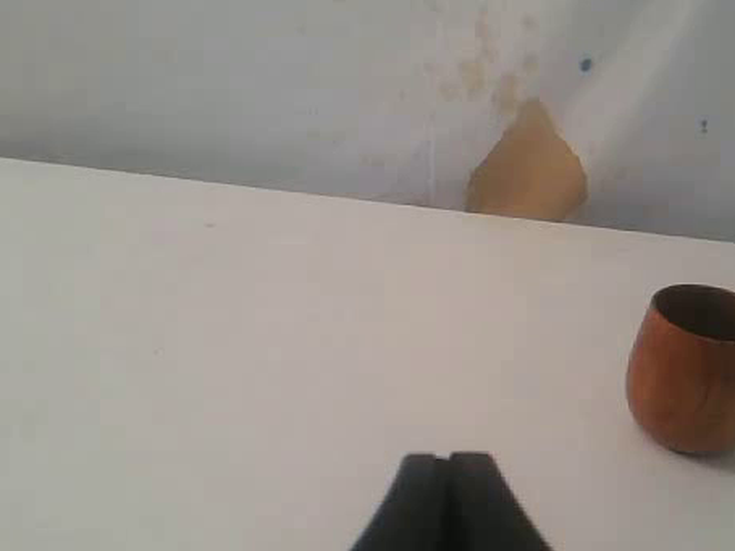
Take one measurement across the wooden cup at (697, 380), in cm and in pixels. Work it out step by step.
Real span ≈ 9.4 cm
Endpoints: (675, 450), (727, 292)
Apparent span = √((727 - 675)² + (450 - 292)²) = 166 px
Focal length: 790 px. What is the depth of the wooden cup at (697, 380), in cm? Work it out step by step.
Distance from the camera = focal length · real span / apparent span = 790 · 9.4 / 166 = 44.7 cm
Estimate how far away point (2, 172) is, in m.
0.732
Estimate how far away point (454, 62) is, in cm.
69.5
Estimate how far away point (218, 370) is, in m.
0.477
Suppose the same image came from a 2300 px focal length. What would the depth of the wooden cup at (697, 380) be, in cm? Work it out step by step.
Distance from the camera = focal length · real span / apparent span = 2300 · 9.4 / 166 = 130.2 cm
